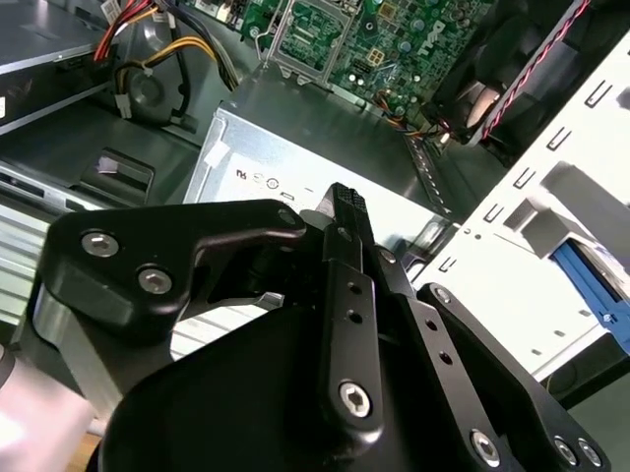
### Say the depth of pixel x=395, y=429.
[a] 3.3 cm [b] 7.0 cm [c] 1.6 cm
b

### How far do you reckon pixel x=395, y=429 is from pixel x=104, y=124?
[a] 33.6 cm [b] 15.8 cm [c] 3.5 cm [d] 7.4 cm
a

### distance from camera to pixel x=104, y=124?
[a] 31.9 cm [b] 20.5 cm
a

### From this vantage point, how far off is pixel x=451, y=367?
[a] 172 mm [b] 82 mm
b

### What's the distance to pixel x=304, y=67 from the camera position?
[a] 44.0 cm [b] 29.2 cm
b

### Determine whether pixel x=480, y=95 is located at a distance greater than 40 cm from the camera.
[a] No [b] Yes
a

